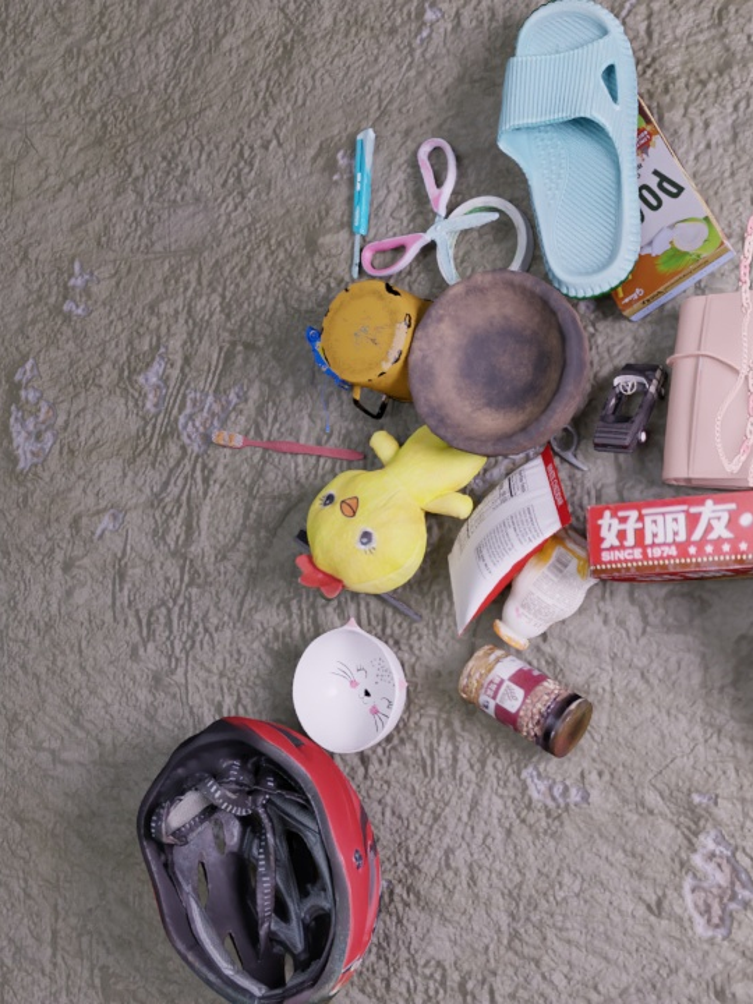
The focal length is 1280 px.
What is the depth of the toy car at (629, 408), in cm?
107.6
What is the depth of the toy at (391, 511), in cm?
117.9
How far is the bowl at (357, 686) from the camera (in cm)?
119.8
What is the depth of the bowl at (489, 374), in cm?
112.0
